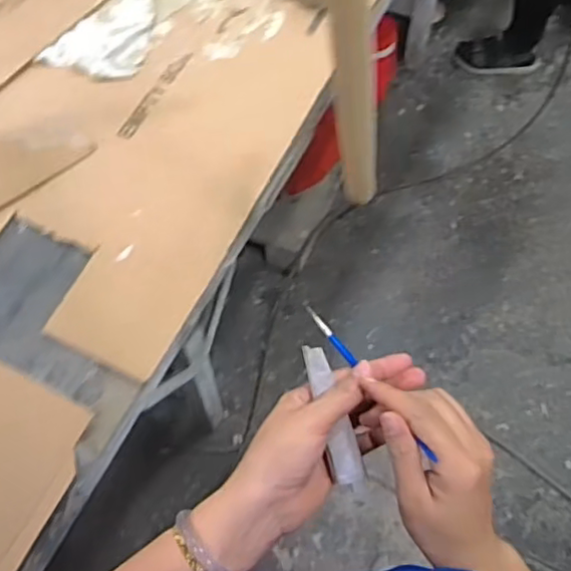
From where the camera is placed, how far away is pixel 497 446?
5.031 feet

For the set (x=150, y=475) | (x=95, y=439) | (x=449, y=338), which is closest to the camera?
(x=95, y=439)

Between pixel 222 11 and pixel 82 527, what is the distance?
115.7 cm

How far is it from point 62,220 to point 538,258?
128.4 cm

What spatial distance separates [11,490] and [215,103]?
2.519 ft

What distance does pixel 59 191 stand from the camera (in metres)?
1.176

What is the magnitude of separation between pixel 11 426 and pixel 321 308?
953mm

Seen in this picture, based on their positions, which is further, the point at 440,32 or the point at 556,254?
the point at 440,32

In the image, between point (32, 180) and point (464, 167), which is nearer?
point (32, 180)

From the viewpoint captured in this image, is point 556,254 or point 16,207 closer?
point 16,207

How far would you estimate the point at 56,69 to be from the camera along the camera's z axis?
1.293 metres

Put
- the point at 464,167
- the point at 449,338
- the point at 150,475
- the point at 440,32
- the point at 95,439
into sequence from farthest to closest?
the point at 440,32 → the point at 464,167 → the point at 449,338 → the point at 150,475 → the point at 95,439

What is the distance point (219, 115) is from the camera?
122.0 cm

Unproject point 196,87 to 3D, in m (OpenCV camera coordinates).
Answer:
(-0.174, -0.382, 1.264)

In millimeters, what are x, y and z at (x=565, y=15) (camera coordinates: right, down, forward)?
(809, -779, 1927)

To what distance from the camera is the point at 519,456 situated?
4.969 ft

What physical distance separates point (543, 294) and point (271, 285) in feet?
2.371

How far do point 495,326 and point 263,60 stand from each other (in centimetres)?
89.7

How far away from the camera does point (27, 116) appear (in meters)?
1.236

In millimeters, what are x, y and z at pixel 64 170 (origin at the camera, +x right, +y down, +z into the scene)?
(-411, -214, 1197)

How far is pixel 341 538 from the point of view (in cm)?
142.7

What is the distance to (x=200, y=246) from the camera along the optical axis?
3.520ft

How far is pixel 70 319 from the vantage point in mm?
1051
